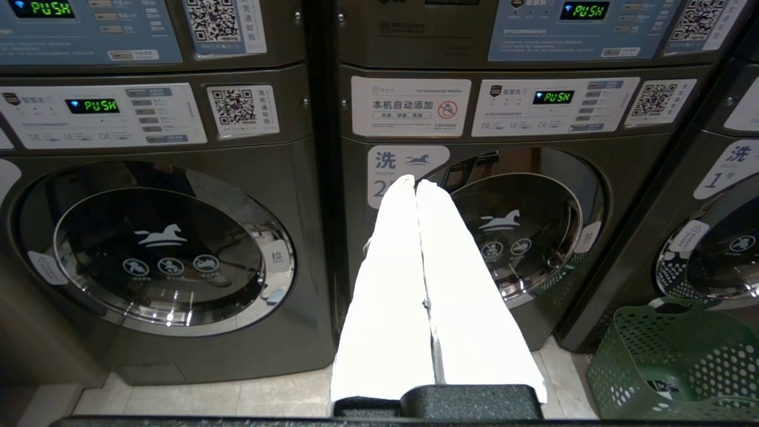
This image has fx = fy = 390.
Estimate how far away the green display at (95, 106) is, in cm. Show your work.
Physical size: about 7.3 cm
Edge pixels: (68, 106), (117, 106)
Apparent size = 117 - 68 = 49 px
Depth = focal length * physical size / apparent size = 390 * 7.3 / 49 = 58.1 cm
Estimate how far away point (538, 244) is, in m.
0.962
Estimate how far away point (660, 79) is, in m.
0.671
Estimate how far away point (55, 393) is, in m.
1.196
